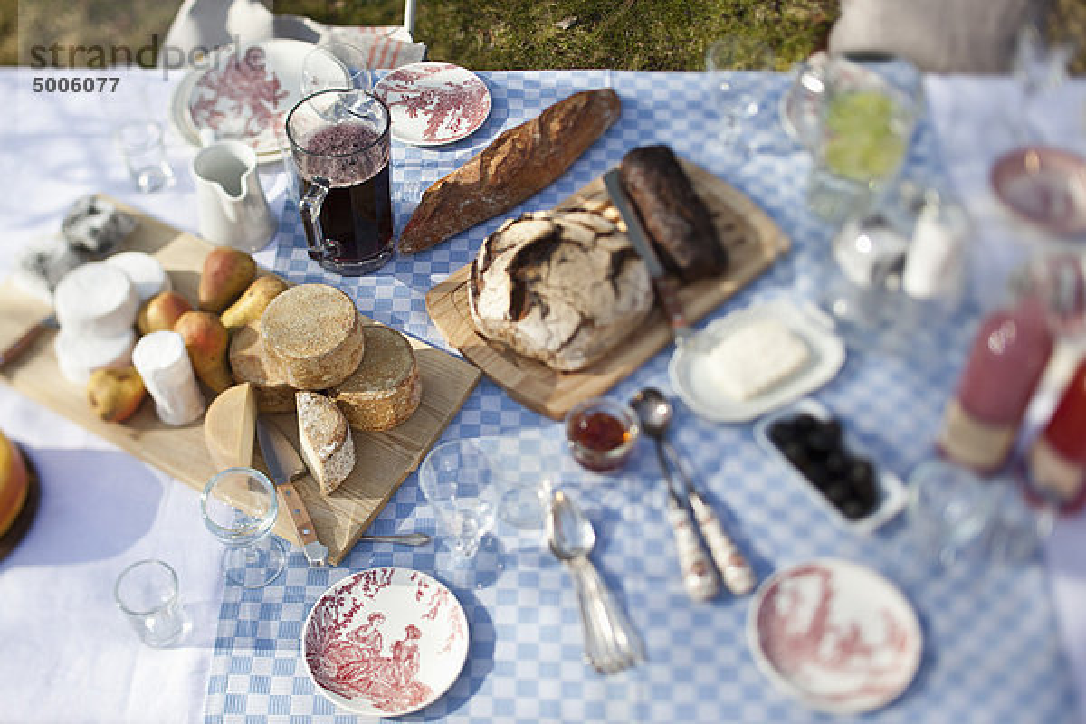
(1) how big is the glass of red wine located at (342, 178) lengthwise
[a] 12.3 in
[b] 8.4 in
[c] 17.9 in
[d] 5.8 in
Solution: b
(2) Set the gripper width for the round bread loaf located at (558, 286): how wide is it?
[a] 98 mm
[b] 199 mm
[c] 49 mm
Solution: b
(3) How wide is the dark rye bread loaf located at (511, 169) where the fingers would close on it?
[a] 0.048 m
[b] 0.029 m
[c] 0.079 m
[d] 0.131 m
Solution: c
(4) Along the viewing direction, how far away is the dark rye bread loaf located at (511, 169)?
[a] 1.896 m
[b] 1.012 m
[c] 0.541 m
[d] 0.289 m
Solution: a
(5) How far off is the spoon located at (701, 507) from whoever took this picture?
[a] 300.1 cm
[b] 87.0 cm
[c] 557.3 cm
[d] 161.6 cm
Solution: d
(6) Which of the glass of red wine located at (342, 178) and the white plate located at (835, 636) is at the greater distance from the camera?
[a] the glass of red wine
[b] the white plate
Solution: a
